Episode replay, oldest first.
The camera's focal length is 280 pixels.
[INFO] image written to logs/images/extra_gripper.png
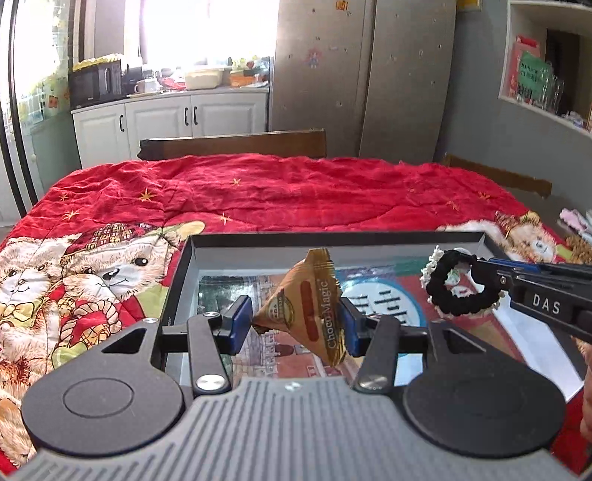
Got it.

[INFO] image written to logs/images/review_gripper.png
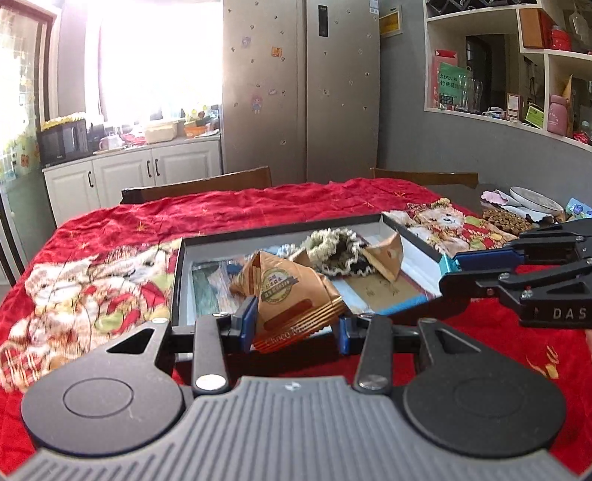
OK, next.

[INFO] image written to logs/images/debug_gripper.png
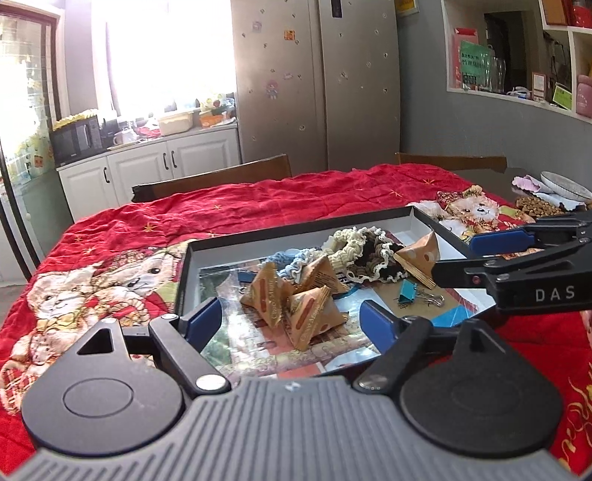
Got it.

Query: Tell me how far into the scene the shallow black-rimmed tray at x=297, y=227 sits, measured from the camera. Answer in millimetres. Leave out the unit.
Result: 358
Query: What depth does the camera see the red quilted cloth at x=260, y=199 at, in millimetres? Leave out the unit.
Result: 532
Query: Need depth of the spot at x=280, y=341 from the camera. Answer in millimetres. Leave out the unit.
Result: 237
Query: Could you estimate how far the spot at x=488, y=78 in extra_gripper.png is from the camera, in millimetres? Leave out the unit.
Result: 923
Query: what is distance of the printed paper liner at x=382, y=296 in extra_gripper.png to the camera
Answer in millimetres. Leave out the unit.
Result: 231
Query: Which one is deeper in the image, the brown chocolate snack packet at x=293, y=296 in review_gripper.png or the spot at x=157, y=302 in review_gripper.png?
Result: spot at x=157, y=302 in review_gripper.png
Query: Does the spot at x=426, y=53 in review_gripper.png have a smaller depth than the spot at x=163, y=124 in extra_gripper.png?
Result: yes
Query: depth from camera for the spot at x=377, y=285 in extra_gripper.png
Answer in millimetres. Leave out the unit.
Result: 241
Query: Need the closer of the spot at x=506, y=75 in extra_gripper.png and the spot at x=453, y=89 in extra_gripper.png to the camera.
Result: spot at x=506, y=75 in extra_gripper.png
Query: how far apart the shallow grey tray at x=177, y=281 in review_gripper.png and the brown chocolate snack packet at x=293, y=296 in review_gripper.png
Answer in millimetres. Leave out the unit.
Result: 199
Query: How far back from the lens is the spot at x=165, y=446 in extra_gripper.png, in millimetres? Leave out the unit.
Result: 37
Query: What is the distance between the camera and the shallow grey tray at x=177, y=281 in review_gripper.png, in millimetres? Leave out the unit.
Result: 285
